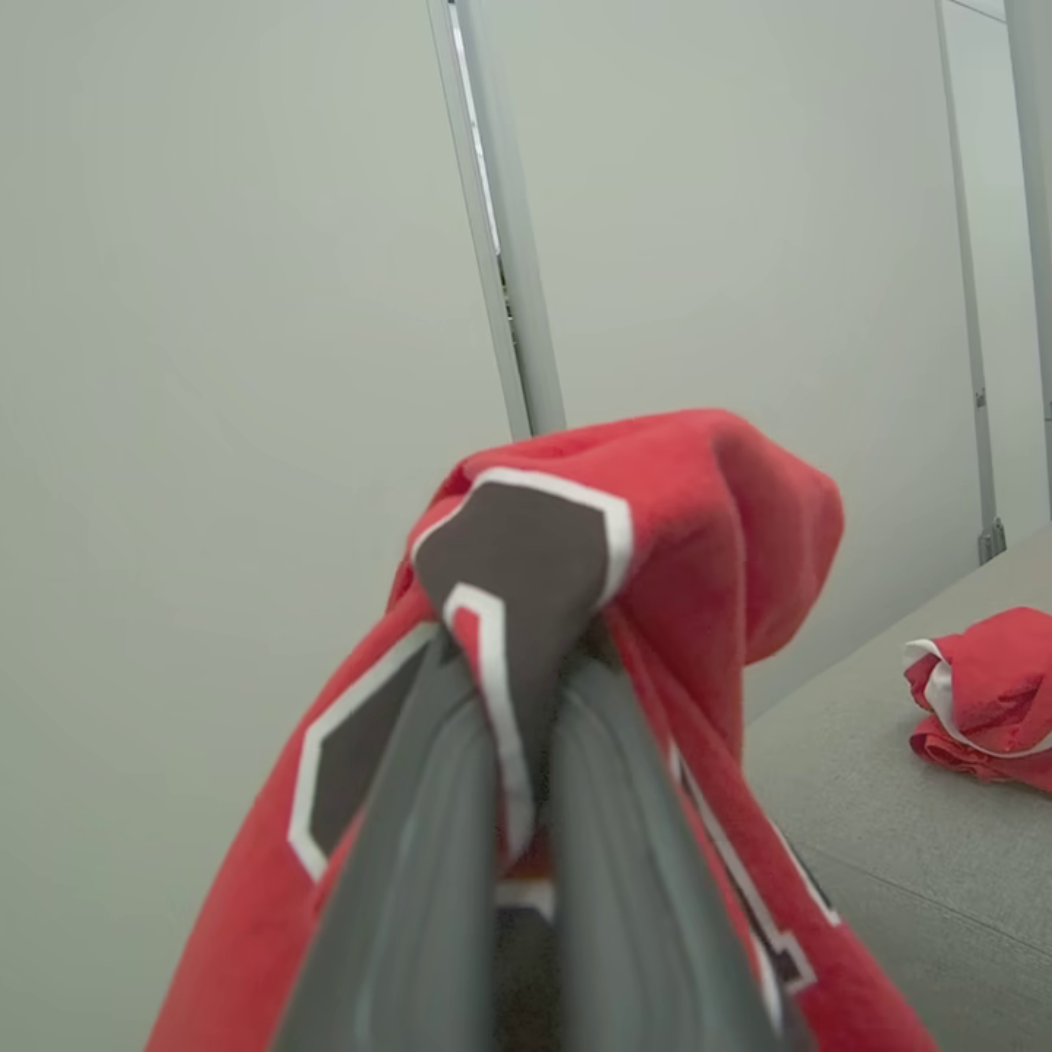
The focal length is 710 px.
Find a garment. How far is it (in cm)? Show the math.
Location: (1036, 691)
Endpoints: (1006, 779), (1050, 616)
Apparent size = √((1050 − 1006)² + (779 − 616)²) = 169 px
Actual size ≈ 11.1 cm
Depth = focal length × actual size ÷ apparent size = 710 × 11.1 ÷ 169 = 46.6 cm
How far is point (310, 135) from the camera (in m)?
0.630
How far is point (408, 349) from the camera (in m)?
0.697
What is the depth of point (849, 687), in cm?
65.8
